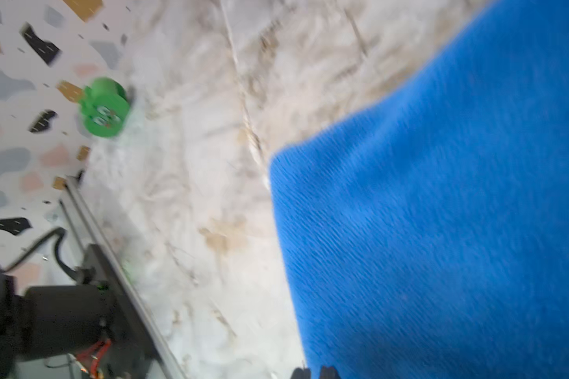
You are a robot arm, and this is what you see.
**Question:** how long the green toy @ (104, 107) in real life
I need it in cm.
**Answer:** 6.8

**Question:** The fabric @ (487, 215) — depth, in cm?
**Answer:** 9.6

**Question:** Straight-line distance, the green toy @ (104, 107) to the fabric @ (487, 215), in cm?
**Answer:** 41.7

